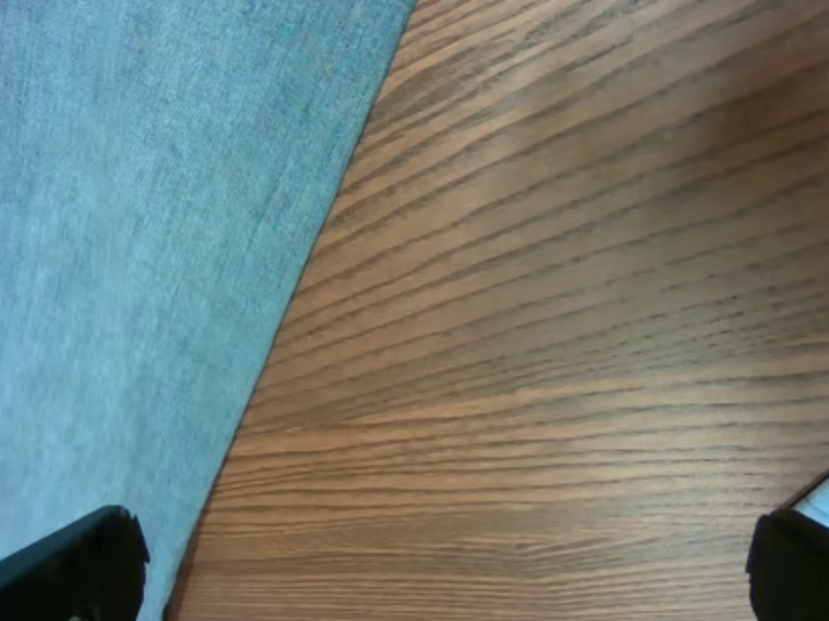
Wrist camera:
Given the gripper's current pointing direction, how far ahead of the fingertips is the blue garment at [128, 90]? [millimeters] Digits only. 192
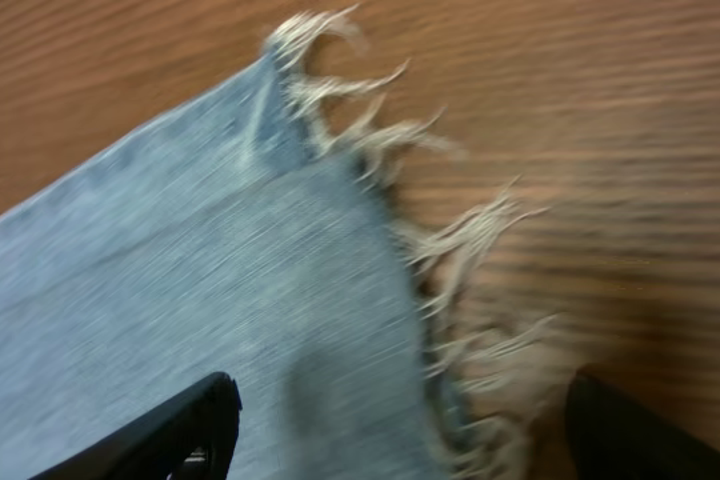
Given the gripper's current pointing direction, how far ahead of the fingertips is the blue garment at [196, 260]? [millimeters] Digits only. 60
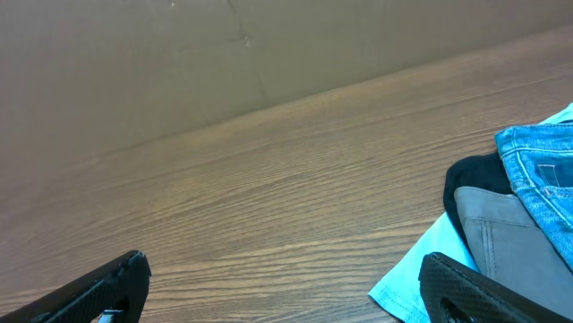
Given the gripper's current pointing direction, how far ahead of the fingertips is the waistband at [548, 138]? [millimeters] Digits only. 205
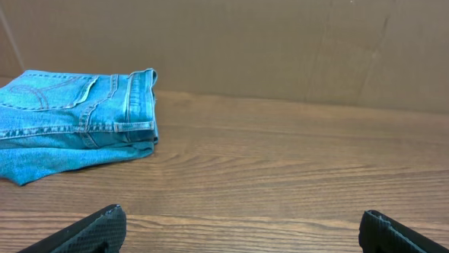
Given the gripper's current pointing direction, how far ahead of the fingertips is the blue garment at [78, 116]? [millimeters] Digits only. 234
